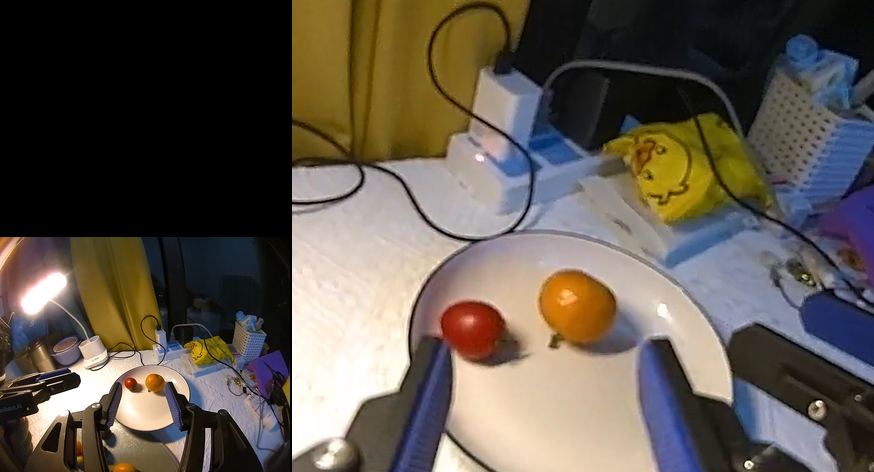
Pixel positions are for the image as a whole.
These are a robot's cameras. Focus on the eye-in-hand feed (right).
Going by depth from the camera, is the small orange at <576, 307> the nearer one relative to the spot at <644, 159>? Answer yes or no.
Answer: yes
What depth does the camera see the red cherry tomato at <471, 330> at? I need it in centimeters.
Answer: 26.8cm
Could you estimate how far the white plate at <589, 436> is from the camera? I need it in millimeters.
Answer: 267mm
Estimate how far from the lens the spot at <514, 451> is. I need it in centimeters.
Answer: 24.4cm
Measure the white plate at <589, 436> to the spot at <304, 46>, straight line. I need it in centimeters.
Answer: 28.4cm
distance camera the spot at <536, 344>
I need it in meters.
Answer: 0.300m
